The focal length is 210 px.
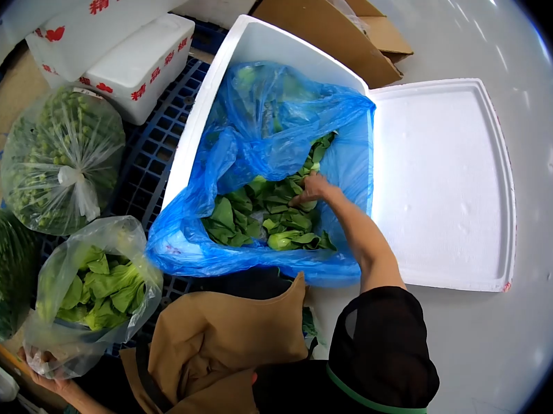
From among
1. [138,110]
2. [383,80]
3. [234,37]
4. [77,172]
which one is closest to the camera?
[77,172]

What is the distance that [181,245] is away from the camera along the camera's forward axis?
284mm

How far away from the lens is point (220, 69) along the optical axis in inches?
13.14

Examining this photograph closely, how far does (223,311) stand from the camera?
251 millimetres

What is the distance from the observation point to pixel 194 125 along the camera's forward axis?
31.0 cm

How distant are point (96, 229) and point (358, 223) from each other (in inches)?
20.65

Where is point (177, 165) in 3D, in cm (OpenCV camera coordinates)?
(-15.0, -6.4, 29.6)

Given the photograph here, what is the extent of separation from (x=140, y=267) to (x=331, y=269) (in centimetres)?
39.4

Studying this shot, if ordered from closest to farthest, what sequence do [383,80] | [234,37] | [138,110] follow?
1. [234,37]
2. [138,110]
3. [383,80]

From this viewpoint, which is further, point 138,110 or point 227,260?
point 138,110

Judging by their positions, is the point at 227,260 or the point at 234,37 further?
the point at 234,37

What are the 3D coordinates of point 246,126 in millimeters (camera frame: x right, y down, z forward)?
(-64, -180, 445)

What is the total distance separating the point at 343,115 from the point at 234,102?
29.9 cm

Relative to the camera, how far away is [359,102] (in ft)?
1.736

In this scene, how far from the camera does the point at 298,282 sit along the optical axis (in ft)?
0.794

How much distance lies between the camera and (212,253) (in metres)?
0.302

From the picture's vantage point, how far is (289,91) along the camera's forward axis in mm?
532

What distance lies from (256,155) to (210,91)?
15.5 cm

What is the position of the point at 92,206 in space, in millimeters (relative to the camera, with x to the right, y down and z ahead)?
(-414, -3, 346)

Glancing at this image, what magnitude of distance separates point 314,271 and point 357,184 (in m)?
0.261

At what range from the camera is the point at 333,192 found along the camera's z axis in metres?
0.490

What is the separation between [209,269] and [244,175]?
9.20 inches
